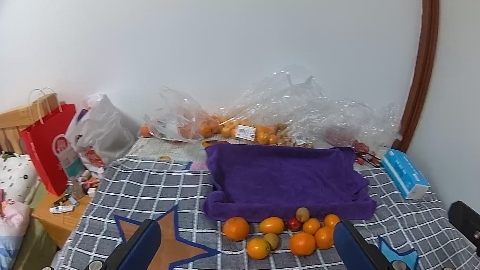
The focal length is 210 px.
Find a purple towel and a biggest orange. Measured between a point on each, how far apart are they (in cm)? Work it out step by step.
Purple towel: at (259, 183), depth ~ 44.9 cm
Biggest orange: at (234, 227), depth ~ 31.8 cm
Offset across the image ~ 7.3 cm
Depth offset = 44.9 - 31.8 = 13.1 cm
Straight-line distance = sqrt(offset across the image**2 + depth offset**2) = sqrt(7.3**2 + 13.1**2) = 15.0 cm
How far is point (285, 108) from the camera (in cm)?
59.6
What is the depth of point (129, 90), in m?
0.599
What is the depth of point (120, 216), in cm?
32.3
